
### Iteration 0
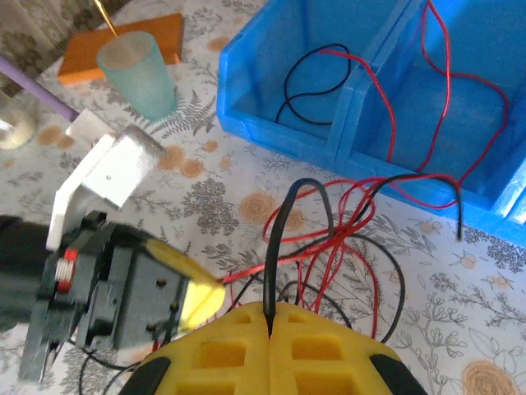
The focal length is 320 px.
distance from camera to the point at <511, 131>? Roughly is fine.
33 cm
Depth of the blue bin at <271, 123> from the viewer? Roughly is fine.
35 cm
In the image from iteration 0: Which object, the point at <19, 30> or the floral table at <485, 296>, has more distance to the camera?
the point at <19, 30>

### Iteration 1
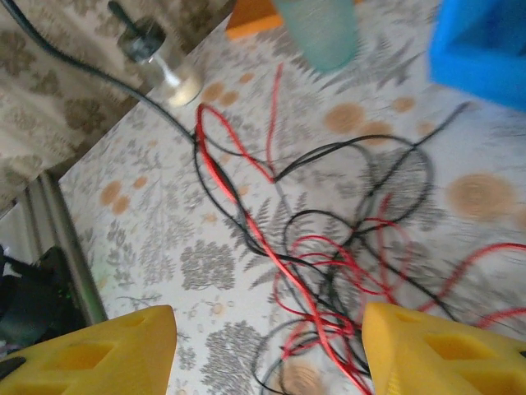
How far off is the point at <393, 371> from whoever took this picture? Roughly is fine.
7 cm
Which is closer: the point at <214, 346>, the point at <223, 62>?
the point at <214, 346>

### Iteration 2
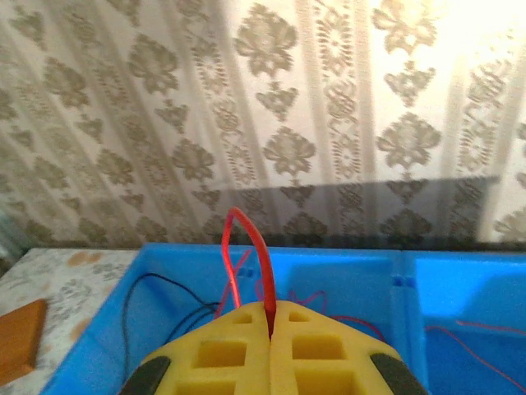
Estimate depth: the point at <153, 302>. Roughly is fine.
41 cm
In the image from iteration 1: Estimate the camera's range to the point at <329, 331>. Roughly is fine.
23 cm
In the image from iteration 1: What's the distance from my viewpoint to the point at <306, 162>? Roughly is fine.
32 cm

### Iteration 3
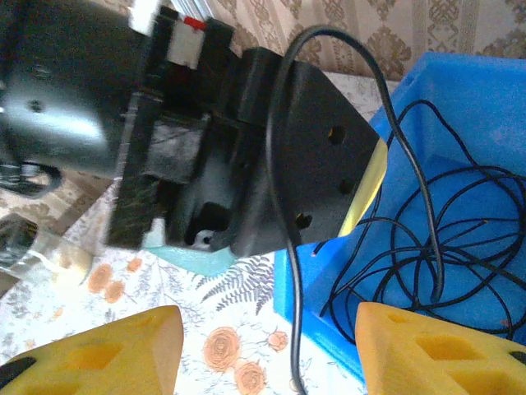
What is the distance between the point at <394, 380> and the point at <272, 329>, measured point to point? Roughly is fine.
24 cm
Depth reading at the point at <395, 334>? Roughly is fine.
7 cm
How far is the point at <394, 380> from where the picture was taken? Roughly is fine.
7 cm
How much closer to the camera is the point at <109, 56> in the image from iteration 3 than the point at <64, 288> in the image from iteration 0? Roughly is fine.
6 cm

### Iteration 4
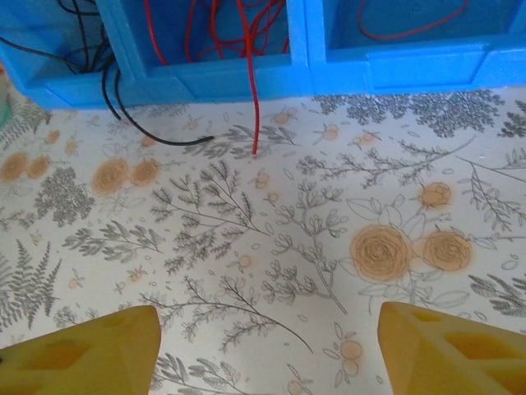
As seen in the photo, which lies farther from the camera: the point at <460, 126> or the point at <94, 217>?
the point at <94, 217>
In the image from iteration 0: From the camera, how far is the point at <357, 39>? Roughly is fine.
45 cm
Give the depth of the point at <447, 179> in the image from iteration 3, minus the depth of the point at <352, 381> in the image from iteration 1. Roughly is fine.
10 cm
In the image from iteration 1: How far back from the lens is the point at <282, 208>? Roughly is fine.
31 cm
